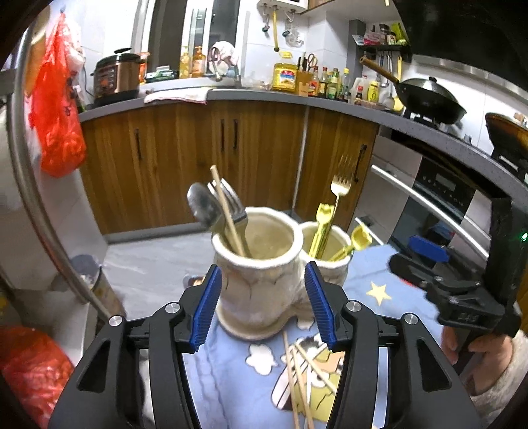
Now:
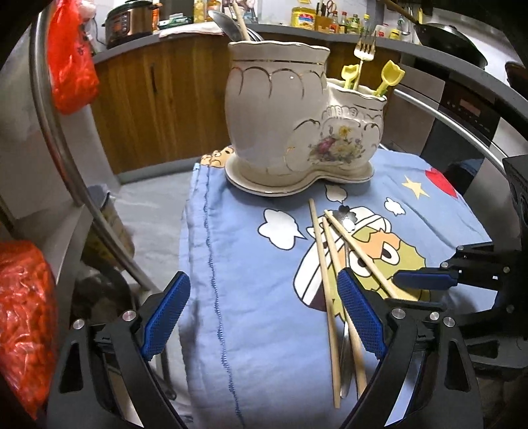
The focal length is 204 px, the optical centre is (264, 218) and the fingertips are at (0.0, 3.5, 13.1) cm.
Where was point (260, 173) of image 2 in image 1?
[244, 324]
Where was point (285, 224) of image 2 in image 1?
[265, 355]
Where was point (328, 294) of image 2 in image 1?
[294, 401]
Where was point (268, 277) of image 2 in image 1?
[253, 394]
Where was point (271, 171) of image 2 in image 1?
[252, 324]
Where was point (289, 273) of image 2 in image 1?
[268, 390]
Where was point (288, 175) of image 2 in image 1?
[266, 323]
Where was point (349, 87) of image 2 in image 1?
[321, 238]
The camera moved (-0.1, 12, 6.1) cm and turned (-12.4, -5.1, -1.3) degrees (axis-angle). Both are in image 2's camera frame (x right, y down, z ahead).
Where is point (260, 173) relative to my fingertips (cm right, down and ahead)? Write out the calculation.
Match in image 1: (244, 324)
Lens distortion: too large to triangulate
Estimated depth ≈ 18.7 cm
Right of the camera = (x - centre x) · depth / focal length = (260 - 264) · 18.7 / 204 = -0.4 cm
Down from the camera = (y - centre y) · depth / focal length = (173 - 218) · 18.7 / 204 = -4.1 cm
From the fingertips = (right, down, depth) - fingertips = (-0.4, -4.1, 18.7) - (0.0, 3.5, 13.1) = (-0.4, -7.6, 5.6) cm
If I closed now, would that point be between the fingertips? no
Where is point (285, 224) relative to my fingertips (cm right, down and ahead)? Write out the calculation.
Match in image 1: (265, 355)
Lens distortion: too large to triangulate
Estimated depth ≈ 18.7 cm
Right of the camera = (x - centre x) · depth / focal length = (285 - 264) · 18.7 / 204 = 1.9 cm
Down from the camera = (y - centre y) · depth / focal length = (224 - 218) · 18.7 / 204 = 0.5 cm
From the fingertips = (right, down, depth) - fingertips = (1.9, 0.5, 18.7) - (0.0, 3.5, 13.1) = (1.9, -3.0, 5.6) cm
If I closed now, would that point be between the fingertips? no
